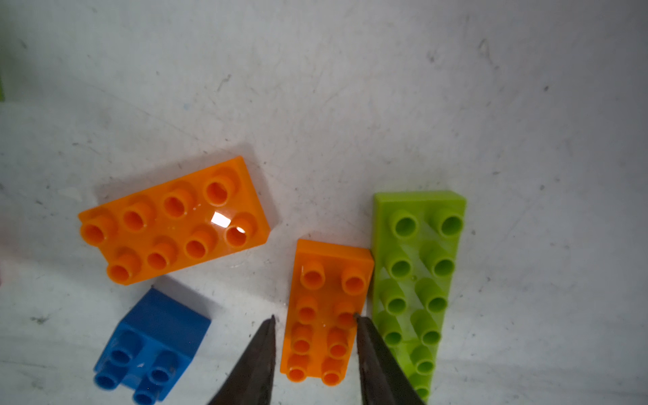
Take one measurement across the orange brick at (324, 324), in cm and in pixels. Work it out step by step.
Physical size ≈ 6.1 cm
Edges: (317, 377), (337, 244)
Size in pixels = sqrt((337 - 317)^2 + (377 - 244)^2) = 134 px
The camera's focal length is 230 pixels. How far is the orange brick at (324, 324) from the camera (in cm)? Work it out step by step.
Distance from the camera = focal length * physical size / size in pixels = 230 * 6.1 / 134 = 10.5 cm
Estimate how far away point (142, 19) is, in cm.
7.3
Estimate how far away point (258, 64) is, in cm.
7.7
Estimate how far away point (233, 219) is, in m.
0.084
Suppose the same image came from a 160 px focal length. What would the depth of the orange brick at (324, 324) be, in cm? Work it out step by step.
Distance from the camera = focal length * physical size / size in pixels = 160 * 6.1 / 134 = 7.3 cm
